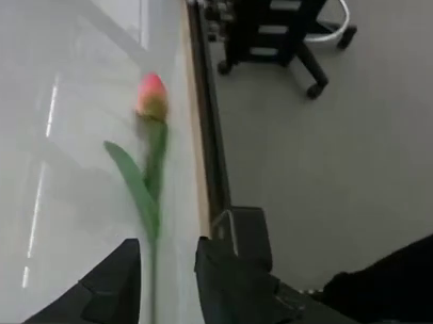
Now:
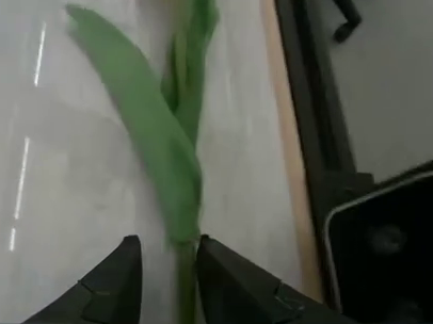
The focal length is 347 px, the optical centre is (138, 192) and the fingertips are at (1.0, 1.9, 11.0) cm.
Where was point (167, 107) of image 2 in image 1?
[145, 186]
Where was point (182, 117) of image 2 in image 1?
[155, 195]
